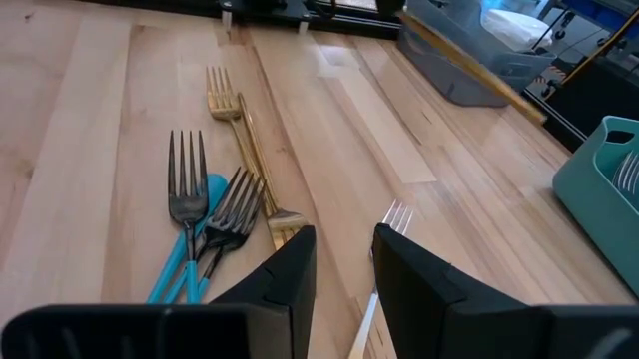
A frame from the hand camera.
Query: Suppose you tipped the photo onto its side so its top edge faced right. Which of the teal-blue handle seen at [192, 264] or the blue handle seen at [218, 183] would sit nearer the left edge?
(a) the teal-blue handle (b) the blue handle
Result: a
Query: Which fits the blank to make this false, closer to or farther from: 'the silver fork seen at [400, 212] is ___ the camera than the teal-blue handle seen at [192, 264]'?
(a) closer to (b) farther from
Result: a
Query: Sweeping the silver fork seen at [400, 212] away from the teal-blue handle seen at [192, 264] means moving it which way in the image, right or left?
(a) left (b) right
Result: b
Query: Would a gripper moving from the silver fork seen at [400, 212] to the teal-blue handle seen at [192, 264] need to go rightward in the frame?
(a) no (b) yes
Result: a
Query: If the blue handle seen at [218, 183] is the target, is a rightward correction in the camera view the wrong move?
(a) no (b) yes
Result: b
